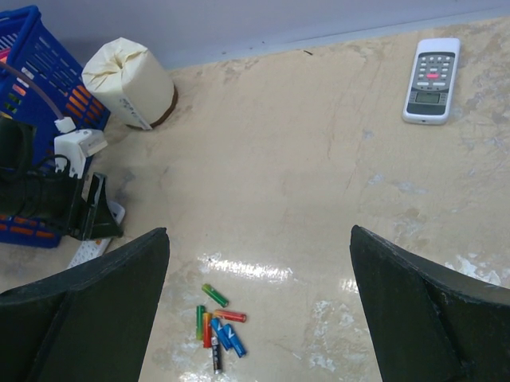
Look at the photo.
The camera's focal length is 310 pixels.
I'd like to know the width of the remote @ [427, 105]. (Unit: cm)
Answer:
Maybe 5.3 centimetres.
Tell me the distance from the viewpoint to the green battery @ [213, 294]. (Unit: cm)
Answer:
Its depth is about 42.2 centimetres.
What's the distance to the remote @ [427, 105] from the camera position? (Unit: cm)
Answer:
Maybe 40.1 centimetres.
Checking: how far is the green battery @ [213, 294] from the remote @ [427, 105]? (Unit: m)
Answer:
0.375 metres
